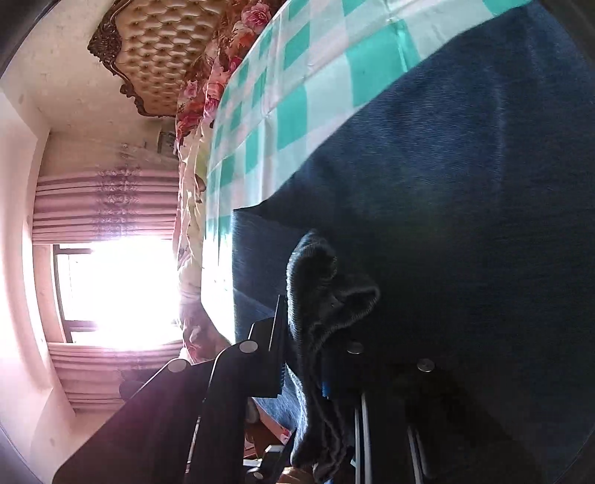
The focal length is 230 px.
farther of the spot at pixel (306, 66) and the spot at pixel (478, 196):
the spot at pixel (306, 66)
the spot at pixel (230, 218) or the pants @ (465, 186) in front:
the pants @ (465, 186)
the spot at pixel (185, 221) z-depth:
85.4 centimetres
